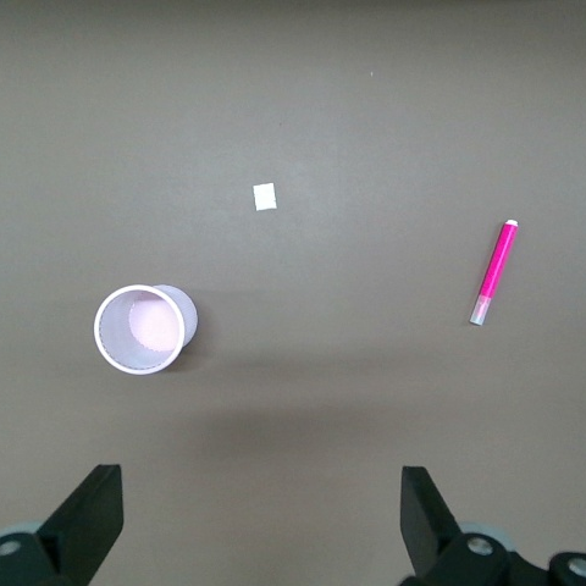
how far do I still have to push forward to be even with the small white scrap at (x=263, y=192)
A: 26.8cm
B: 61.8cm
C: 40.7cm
C
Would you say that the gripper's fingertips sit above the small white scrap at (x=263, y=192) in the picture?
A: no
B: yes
A
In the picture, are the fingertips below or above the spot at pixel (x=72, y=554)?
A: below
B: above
B
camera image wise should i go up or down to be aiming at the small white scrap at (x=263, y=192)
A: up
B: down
A
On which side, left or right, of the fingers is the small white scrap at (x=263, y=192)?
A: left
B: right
A
